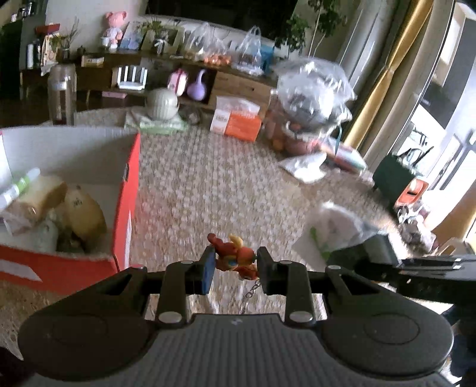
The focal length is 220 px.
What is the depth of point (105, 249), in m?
0.25
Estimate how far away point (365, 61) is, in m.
1.30
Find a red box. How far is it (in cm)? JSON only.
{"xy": [98, 159], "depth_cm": 29.9}
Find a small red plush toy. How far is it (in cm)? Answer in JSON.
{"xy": [235, 257], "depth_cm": 14.6}
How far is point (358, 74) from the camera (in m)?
1.38
